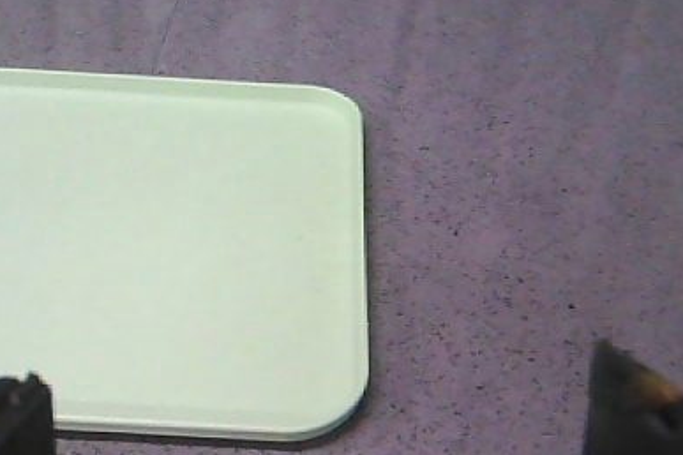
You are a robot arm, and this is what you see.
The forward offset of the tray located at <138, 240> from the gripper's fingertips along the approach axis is thirty centimetres.
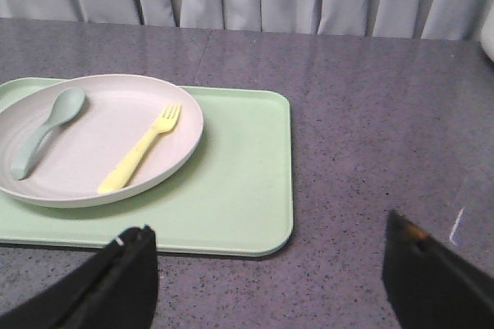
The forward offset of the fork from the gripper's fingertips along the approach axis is twenty-six centimetres.
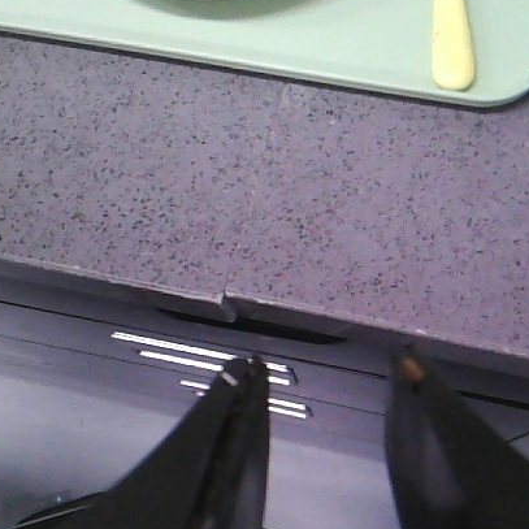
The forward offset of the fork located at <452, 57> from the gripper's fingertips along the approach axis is twenty-six centimetres.
